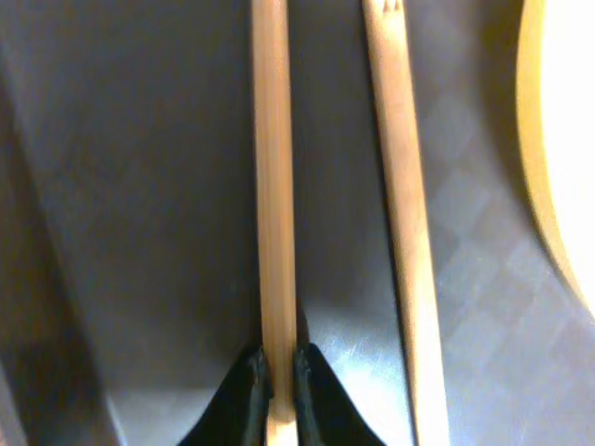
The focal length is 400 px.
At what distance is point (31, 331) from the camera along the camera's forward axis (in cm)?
8.7

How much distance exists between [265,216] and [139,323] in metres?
0.038

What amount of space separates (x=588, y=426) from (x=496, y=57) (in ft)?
0.318

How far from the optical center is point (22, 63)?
0.259 ft

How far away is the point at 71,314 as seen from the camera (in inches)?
3.45

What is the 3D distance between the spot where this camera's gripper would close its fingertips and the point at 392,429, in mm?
37

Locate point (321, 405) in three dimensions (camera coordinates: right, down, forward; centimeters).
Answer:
(0.4, 2.9, 6.4)

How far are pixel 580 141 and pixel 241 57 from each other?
0.077 metres

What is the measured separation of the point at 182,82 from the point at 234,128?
0.014 m

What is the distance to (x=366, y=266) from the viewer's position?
94mm

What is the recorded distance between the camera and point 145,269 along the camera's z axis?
0.088m

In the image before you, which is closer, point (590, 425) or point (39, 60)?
point (39, 60)

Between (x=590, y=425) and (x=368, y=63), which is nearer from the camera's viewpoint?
(x=368, y=63)

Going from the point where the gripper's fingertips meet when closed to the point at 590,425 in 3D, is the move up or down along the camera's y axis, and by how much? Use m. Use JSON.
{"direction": "down", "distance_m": 0.019}

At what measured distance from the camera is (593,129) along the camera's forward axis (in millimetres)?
93

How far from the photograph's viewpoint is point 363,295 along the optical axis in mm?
95

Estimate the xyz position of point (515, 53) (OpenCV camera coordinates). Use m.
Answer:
(0.048, -0.037, 0.092)

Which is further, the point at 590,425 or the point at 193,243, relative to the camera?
the point at 590,425

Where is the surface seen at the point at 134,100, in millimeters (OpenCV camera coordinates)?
(-34, -26, 83)

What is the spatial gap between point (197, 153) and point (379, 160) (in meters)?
0.040

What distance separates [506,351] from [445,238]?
3.4 cm

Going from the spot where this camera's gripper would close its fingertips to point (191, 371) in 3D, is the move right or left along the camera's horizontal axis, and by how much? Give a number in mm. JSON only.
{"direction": "left", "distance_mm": 18}

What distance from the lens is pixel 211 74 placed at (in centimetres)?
8.4

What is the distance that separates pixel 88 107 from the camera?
0.082m

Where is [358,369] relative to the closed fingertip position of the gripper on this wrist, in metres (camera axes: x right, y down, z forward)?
(0.022, 0.002, 0.003)
